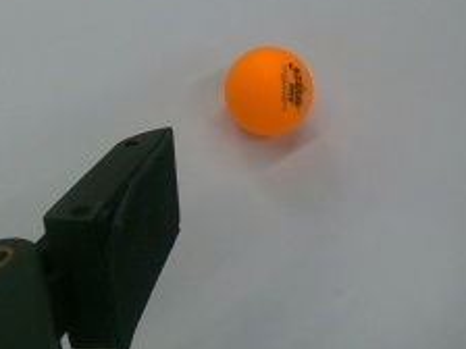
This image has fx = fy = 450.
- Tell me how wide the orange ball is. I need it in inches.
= 1.5
